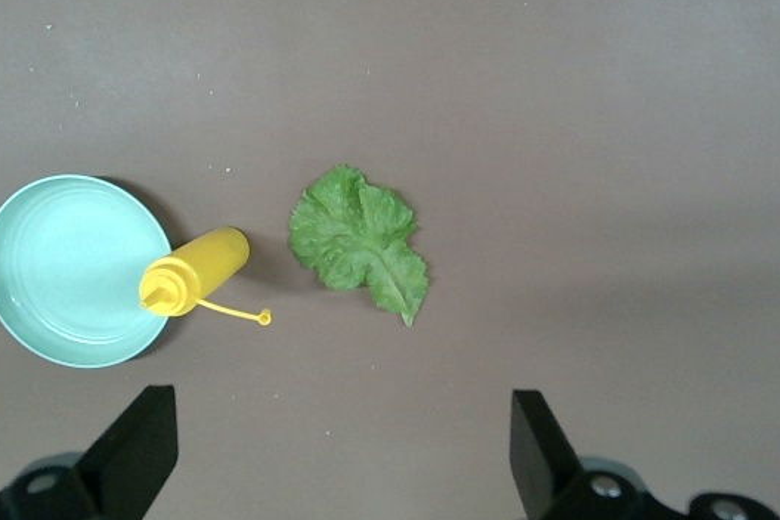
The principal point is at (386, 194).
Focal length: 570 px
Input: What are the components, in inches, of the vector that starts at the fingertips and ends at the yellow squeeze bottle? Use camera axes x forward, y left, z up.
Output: (11.4, 5.4, 0.0)
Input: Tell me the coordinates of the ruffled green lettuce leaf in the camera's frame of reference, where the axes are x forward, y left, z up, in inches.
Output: (22.0, 1.1, -1.7)
